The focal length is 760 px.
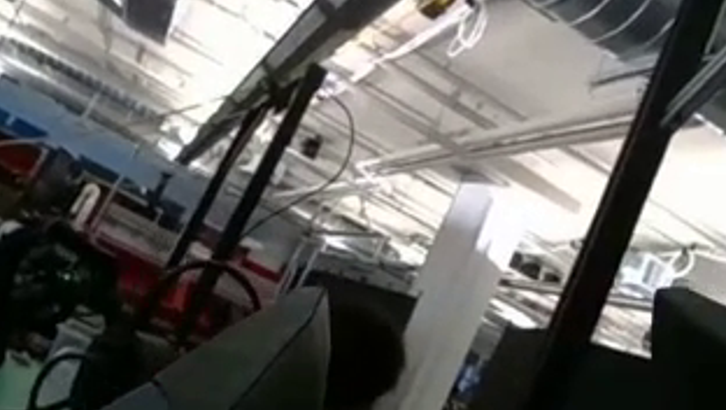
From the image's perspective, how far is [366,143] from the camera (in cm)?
587.6

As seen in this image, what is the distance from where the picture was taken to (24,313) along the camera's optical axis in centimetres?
176.9

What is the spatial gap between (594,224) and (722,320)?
66.6 cm

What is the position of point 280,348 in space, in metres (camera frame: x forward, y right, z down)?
(0.084, -0.009, 0.016)

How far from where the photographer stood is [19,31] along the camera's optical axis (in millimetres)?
5753

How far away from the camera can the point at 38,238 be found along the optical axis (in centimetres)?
174.3

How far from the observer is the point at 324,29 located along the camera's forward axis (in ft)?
9.533

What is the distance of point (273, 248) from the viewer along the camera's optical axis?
590.5 cm

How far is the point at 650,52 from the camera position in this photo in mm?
2627

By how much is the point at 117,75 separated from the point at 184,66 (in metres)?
0.501

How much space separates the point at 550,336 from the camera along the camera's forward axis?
2.339ft

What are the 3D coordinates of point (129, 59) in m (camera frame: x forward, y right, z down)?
(5.844, -1.744, -1.100)

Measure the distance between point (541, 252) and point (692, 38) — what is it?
5.031 metres

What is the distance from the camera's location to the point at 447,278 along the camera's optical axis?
5138 mm

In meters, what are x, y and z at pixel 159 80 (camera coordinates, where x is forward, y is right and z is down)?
(5.845, -1.520, -0.945)
